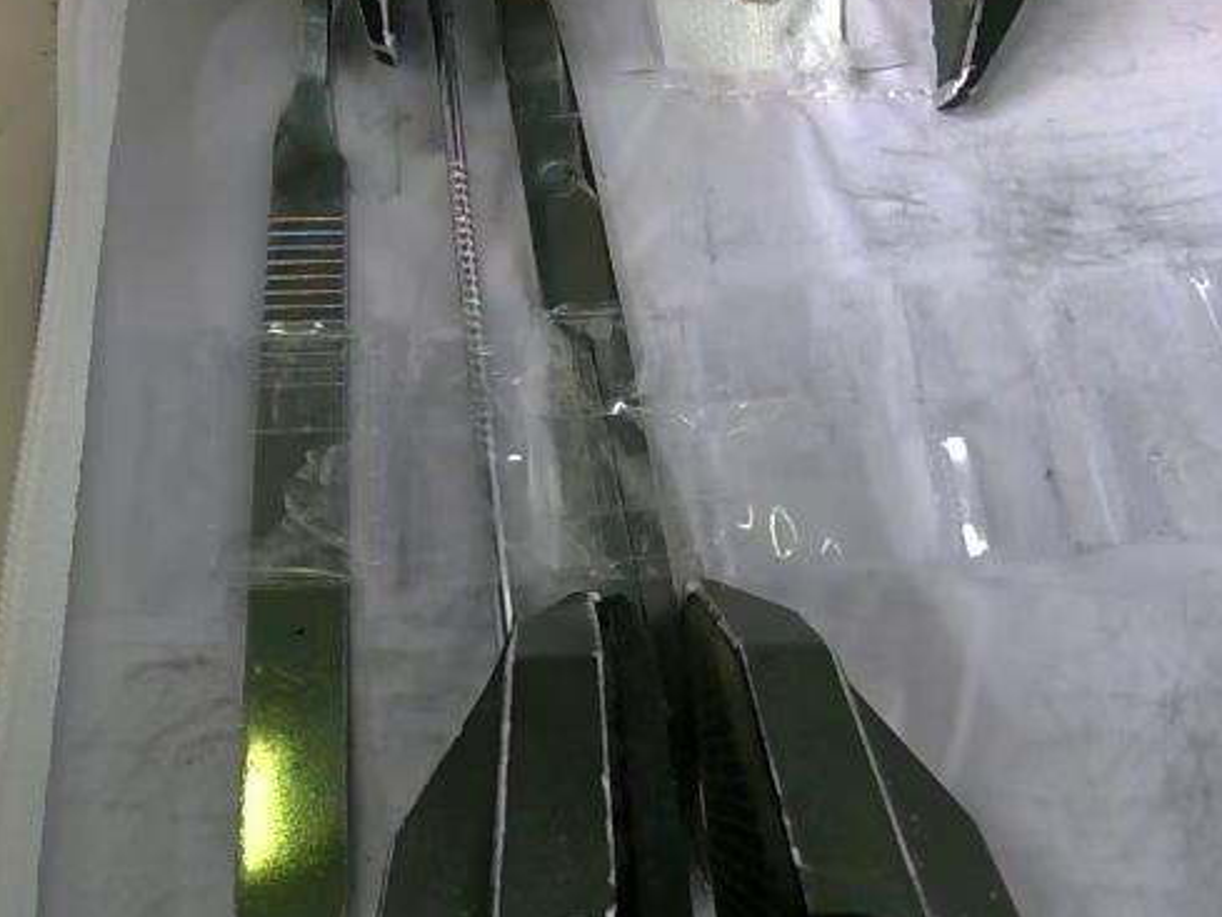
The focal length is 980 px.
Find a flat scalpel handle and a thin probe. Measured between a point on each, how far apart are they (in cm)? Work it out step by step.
Flat scalpel handle: at (291, 565), depth ≈ 10.7 cm
Thin probe: at (476, 343), depth ≈ 11.5 cm
Offset across the image ≈ 3.3 cm
Depth offset = 11.5 - 10.7 = 0.8 cm
Straight-line distance = sqrt(offset across the image^2 + depth offset^2) = sqrt(3.3^2 + 0.8^2) = 3.4 cm
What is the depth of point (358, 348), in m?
0.12
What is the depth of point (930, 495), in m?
0.11
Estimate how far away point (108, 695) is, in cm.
10.4
